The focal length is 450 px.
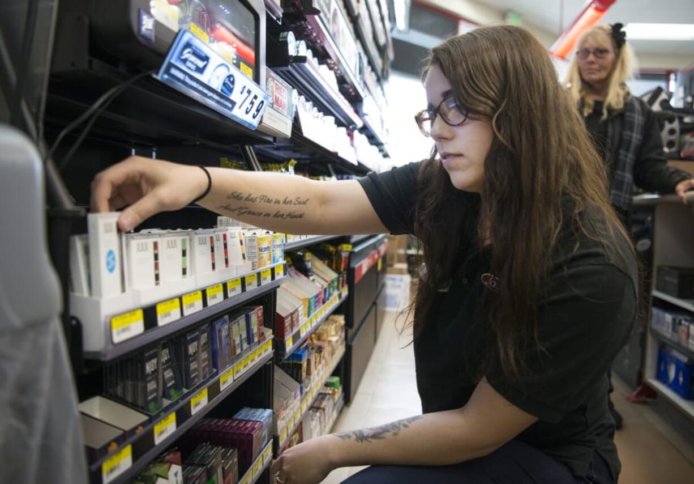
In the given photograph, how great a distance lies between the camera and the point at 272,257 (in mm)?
1395

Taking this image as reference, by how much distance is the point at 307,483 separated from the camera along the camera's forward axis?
1093 millimetres

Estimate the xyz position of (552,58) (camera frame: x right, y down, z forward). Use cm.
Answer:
(53, -47, 115)

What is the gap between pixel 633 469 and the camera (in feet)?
7.66

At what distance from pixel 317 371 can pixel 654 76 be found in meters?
9.16

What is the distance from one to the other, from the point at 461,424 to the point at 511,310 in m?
0.29

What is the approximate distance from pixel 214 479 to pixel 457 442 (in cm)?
64

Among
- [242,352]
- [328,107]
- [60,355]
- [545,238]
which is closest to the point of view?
[60,355]

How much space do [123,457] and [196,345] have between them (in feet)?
1.00

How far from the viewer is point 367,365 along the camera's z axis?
379 centimetres

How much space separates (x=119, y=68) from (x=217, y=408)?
3.91ft

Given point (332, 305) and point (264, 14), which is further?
point (332, 305)

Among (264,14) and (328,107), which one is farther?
(328,107)

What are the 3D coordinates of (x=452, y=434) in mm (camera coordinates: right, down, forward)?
(248, 455, 1055)

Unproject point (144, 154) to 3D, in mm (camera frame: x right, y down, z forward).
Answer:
(-671, -290, 1479)

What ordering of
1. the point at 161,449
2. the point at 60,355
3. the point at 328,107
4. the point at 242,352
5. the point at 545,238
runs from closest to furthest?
the point at 60,355, the point at 161,449, the point at 545,238, the point at 242,352, the point at 328,107

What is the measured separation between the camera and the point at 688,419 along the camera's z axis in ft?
8.73

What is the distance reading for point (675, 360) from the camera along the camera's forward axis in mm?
2793

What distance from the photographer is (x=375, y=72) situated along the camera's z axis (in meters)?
4.30

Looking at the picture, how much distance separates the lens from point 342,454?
43.8 inches

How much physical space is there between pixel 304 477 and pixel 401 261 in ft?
20.7

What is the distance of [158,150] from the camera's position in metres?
1.53

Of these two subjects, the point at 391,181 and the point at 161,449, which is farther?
the point at 391,181
